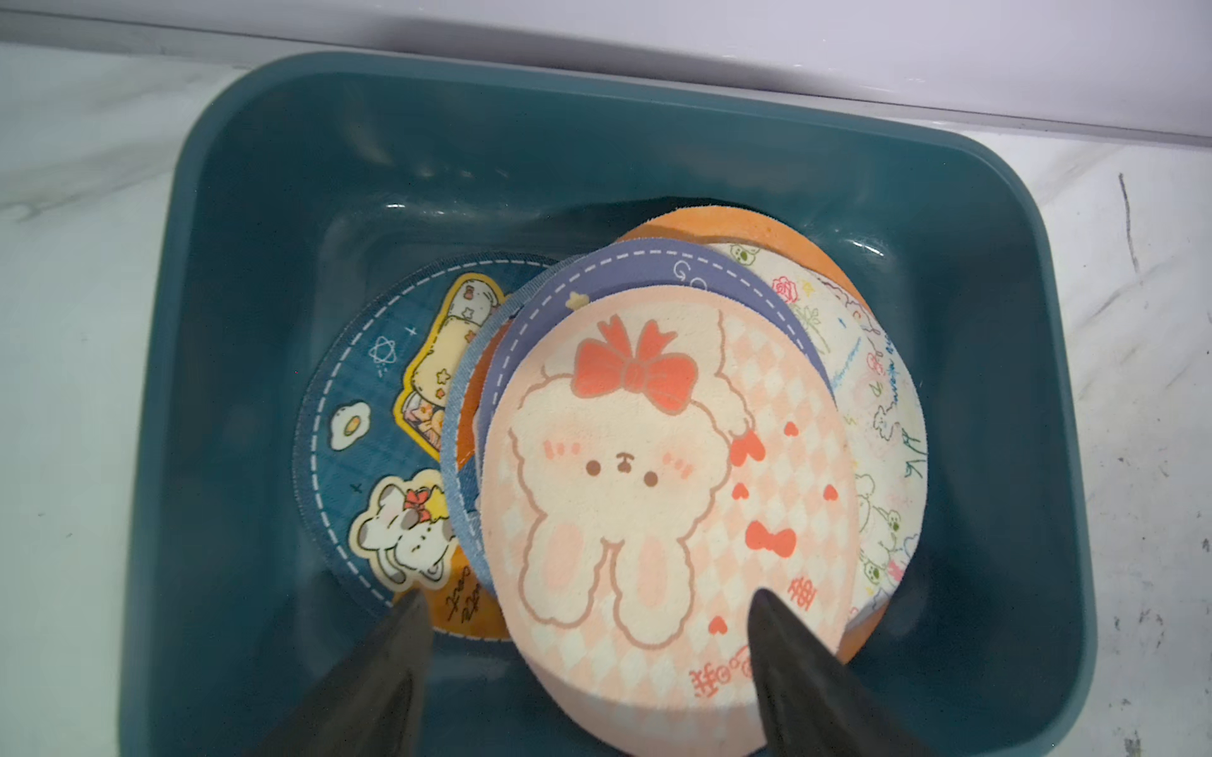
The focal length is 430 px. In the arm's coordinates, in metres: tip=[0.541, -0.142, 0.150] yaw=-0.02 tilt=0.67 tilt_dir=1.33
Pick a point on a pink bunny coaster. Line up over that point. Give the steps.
Pink bunny coaster: at (623, 458)
Going straight down, the gripper lands at: (565, 542)
Offset right in the picture ≈ 0.024 m
Offset up in the picture ≈ 0.031 m
Picture right, in the arm's axes = (cos(yaw), sin(yaw)) = (cos(-0.02), sin(-0.02)) = (1.000, -0.020)
Picture up, in the arm's axes = (-sin(yaw), cos(yaw)) = (0.020, 1.000)
Move = offset right × picture right + offset up × picture up = 0.024 × (1.000, -0.020) + 0.031 × (0.020, 1.000) = (0.025, 0.031) m
Target = tip + move = (0.541, -0.142) + (0.025, 0.031) = (0.566, -0.111) m
Length of the move = √(0.025² + 0.031²) = 0.040 m
Lined up to begin with (within 0.02 m)? 0.040 ≥ 0.02, so no
